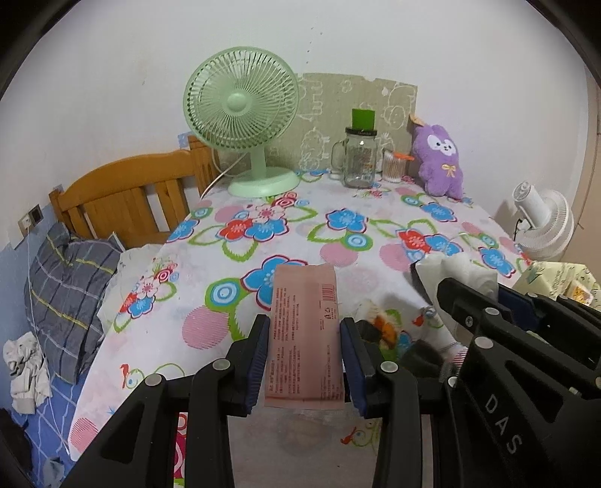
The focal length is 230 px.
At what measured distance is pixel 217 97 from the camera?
305 mm

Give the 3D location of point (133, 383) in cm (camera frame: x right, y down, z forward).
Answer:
(-17.6, 12.5, 16.7)

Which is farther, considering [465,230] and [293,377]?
[465,230]

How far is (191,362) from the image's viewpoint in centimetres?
19.6

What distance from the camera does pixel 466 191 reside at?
622 mm

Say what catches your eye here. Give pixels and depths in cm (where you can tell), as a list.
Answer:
- bench [301, 233]: 36.5 cm
- wall socket [32, 218]
- wooden headboard [124, 188]: 59.1 cm
- plain white wall [113, 75]
- grey checked pillow [68, 270]

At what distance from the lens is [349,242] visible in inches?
13.48

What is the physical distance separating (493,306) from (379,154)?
0.616 meters

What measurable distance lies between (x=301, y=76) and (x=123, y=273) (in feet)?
2.161

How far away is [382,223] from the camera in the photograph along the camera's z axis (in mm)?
387

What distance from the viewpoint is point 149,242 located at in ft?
2.422

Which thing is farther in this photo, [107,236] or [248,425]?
[107,236]

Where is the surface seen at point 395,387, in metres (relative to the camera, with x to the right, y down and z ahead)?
(0.031, 0.041, 0.064)

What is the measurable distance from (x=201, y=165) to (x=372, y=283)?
55.4cm

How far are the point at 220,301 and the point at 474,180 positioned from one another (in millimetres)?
826

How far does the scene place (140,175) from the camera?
0.571 meters

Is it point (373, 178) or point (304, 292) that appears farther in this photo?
point (373, 178)

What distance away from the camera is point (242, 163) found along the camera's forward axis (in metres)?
0.607
